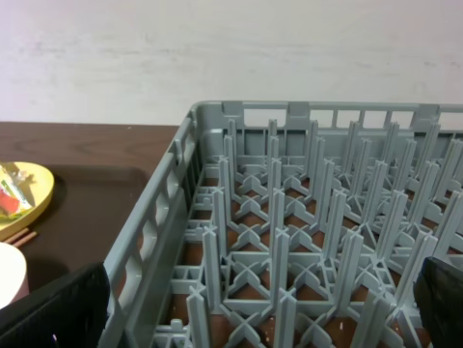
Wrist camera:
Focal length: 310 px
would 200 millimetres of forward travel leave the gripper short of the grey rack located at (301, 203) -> yes
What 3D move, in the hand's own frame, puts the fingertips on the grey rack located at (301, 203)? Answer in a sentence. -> The gripper should go 51 millimetres right, 115 millimetres down and 249 millimetres forward.
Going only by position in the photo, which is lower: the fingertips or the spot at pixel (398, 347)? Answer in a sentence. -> In the photo, the spot at pixel (398, 347) appears lower than the fingertips.
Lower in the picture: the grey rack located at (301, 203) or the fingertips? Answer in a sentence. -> The fingertips are lower in the picture.
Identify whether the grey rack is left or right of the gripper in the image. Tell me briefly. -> Right.
